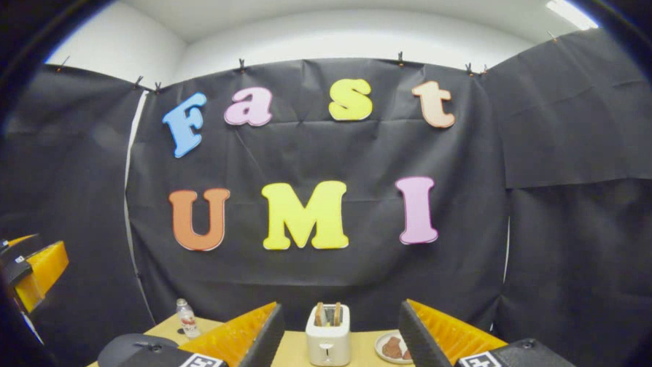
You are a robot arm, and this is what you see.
Depth estimate for the white toaster at (327, 338), please.
a) 19.9 in
b) 9.3 in
c) 92.2 in
d) 42.8 in
a

Tell me the distance from the viewpoint to the surface at (273, 48).
a) 49.4 in
b) 23.0 in
c) 106.2 in
a

what is distance between the white toaster at (327, 338) and the surface at (292, 265)
a) 8.7 in
b) 17.6 in
b

Between the surface at (176, 85) and the surface at (165, 261), which is nearer the lens?
a) the surface at (165, 261)
b) the surface at (176, 85)
a

How far does the camera sit from the surface at (381, 362)?
a) 12.1 in
b) 7.4 in
c) 32.5 in
d) 19.8 in
d

Depth of the surface at (292, 265) from the viewer?
a) 51.6 in
b) 36.2 in
b

